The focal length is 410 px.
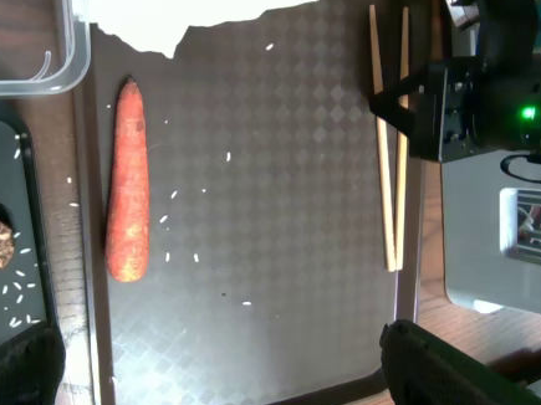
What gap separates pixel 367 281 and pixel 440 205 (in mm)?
112

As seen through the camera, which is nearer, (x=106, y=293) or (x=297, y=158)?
(x=106, y=293)

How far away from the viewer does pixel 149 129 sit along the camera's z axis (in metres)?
0.282

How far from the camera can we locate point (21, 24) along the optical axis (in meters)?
0.237

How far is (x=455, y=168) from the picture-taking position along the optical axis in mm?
411

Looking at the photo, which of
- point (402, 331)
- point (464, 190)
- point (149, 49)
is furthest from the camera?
point (464, 190)

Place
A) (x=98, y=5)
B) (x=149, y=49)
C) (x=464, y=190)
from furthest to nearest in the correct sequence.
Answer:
(x=464, y=190), (x=149, y=49), (x=98, y=5)

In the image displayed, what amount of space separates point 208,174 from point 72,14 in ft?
0.506

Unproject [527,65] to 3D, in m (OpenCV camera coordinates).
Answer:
(0.158, -0.085, 0.266)

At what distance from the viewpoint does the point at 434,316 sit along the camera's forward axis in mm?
445

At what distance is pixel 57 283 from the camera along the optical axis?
26.7 centimetres

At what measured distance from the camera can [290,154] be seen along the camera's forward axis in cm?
33.8

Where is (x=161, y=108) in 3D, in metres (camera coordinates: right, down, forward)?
(-0.079, -0.068, 0.284)

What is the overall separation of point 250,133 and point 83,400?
238 mm

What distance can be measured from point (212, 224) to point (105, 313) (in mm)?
103

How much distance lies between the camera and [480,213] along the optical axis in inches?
15.67

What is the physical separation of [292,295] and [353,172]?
0.122 m

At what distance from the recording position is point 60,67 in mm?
249

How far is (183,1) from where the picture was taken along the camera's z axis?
25.7cm

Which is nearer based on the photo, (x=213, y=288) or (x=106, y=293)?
(x=106, y=293)

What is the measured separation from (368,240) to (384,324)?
0.091 m

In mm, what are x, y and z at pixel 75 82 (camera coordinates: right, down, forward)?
(-90, -55, 177)
